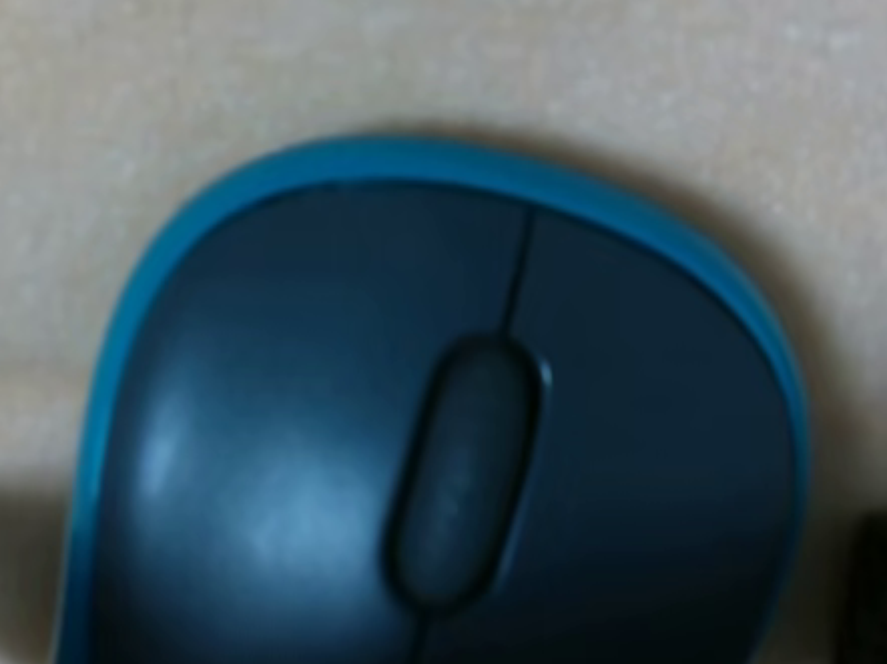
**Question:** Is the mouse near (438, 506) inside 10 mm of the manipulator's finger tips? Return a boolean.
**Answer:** false

